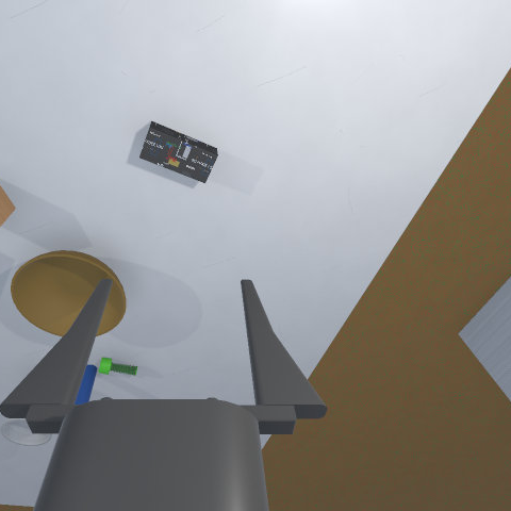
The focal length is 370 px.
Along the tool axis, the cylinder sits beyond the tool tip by 20 cm.
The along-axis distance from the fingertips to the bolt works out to 22 cm.
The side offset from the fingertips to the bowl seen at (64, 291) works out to 18 cm to the left.
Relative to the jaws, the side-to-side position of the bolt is 13 cm to the left.
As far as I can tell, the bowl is 50 cm from the camera.
